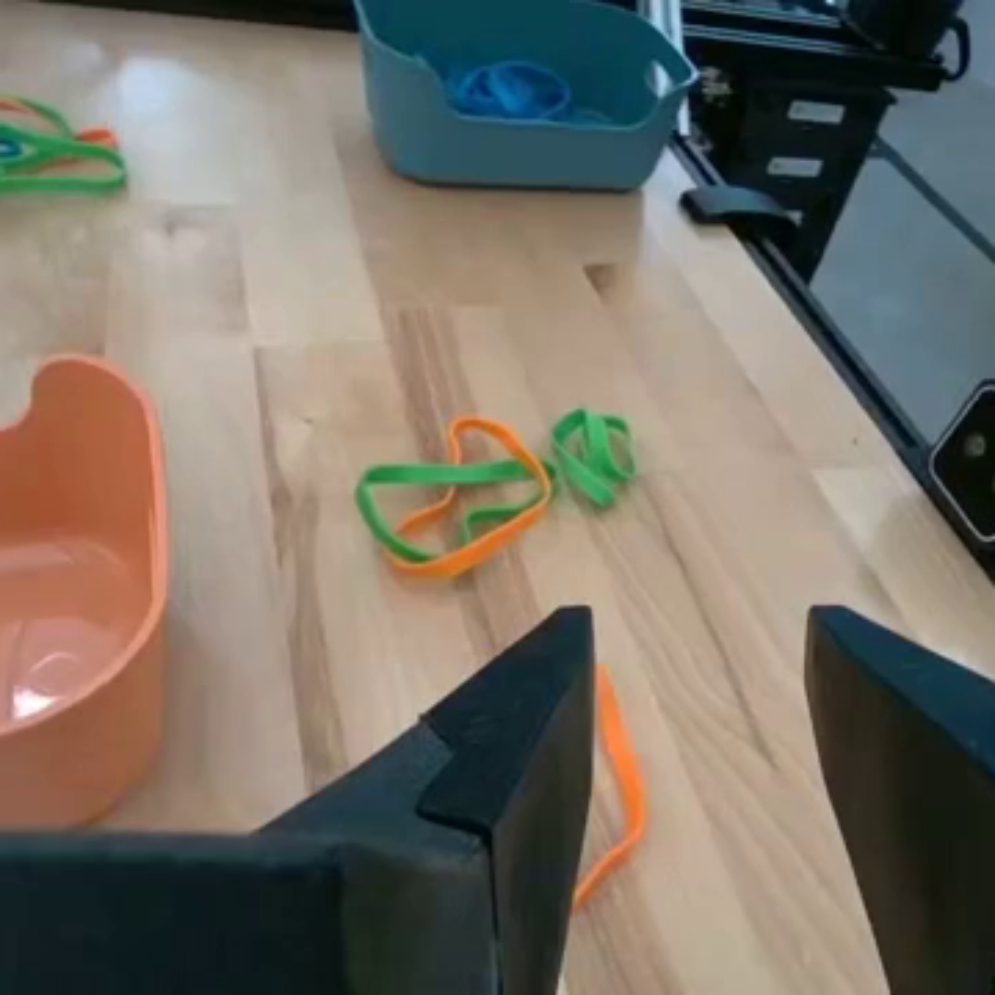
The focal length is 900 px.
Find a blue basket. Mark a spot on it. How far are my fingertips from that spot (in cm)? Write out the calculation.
Where the fingertips would meet: pixel (704, 663), depth ≈ 11.0 cm
Blue basket: pixel (507, 164), depth ≈ 41.6 cm
Ahead = object depth - fingertip depth = 41.6 - 11.0 = 30.6 cm
Right of the fingertips ≈ -6.3 cm
Down from the fingertips ≈ -17.8 cm
Distance = sqrt(ahead^2 + right^2 + down^2) = sqrt(30.6^2 + (-6.3)^2 + (-17.8)^2) = 36.0 cm
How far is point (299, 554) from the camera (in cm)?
25.8
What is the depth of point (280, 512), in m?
0.266
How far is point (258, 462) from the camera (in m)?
0.278
